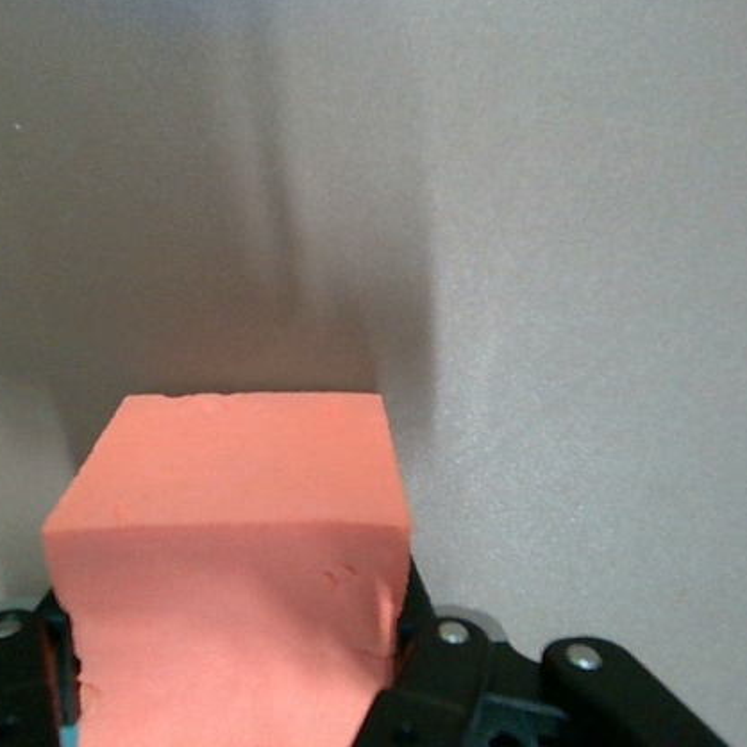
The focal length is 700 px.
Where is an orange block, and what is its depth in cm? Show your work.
Position in the image: (226, 537)
Endpoints: (50, 570), (408, 570)
Span in the image = 408 - 50 = 358 px
Physical span ≈ 5.7 cm
Distance = focal length × physical span / span in the image = 700 × 5.7 / 358 = 11.1 cm
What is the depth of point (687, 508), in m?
0.17
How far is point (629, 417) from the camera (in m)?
0.17
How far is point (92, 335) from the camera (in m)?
0.17
